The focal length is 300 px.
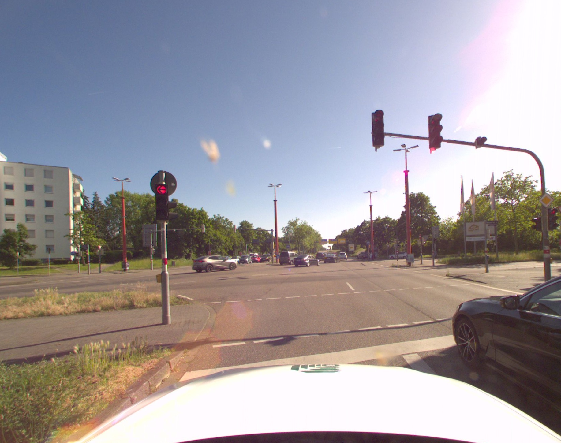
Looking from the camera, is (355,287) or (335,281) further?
(335,281)

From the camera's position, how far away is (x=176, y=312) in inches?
330

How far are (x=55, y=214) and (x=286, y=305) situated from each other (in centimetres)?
6738

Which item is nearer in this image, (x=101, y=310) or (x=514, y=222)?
(x=101, y=310)

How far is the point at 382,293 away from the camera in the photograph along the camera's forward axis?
1061 cm

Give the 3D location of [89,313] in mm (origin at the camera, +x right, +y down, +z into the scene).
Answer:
(-5531, 2698, 9135)

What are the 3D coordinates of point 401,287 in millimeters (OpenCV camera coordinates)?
(5286, 2825, 12181)

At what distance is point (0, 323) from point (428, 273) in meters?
20.4

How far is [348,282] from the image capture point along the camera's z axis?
48.8 ft

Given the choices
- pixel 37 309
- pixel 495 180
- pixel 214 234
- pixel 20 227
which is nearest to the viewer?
pixel 37 309

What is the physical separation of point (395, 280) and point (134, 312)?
12.1 meters

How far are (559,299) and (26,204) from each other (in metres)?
80.5

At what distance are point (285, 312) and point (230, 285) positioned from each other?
25.5ft

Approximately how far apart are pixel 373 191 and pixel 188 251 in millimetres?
41431

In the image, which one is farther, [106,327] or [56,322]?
[56,322]

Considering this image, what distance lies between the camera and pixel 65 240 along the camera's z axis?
201ft

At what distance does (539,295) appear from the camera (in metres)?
2.62

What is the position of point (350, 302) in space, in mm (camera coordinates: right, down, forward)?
(2243, 2501, 8918)

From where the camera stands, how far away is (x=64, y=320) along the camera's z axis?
8077mm

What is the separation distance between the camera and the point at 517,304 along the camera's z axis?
283 cm

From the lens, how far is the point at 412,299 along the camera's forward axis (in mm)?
9072

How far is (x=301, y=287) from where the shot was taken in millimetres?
13310

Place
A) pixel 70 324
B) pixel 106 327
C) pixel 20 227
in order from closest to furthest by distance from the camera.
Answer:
pixel 106 327, pixel 70 324, pixel 20 227
